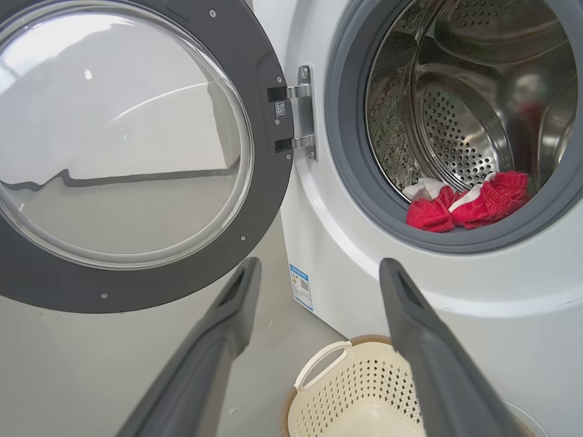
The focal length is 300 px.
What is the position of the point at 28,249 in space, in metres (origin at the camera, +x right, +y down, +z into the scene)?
(-0.292, 0.034, 0.334)

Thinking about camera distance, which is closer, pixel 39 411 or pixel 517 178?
pixel 517 178

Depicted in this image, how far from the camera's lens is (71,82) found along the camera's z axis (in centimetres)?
31.7

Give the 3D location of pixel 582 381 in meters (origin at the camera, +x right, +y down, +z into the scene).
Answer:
(0.297, 0.167, 0.271)

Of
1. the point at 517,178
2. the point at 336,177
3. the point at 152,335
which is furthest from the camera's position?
the point at 152,335

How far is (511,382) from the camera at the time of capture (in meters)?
0.335

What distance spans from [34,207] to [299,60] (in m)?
0.386

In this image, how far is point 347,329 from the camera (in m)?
0.579

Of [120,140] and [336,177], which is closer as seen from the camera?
[120,140]

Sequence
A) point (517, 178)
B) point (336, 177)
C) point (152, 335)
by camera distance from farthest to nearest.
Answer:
point (152, 335) > point (336, 177) > point (517, 178)

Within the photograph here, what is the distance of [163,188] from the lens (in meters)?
0.404

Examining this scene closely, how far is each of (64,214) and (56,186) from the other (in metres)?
0.034

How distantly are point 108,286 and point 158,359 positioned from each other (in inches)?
12.47

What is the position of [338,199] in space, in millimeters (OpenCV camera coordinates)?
(78, -30, 491)

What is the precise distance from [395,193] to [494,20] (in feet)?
1.108

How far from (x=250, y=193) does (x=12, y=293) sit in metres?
0.305

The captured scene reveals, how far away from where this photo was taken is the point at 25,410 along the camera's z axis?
55.5 cm

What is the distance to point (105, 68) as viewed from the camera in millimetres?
327

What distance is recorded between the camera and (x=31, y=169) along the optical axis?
1.056 ft

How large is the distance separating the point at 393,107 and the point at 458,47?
15.7 centimetres

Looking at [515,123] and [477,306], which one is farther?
[515,123]

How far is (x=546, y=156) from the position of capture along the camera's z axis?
0.496m

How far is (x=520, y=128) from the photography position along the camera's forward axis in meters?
0.532
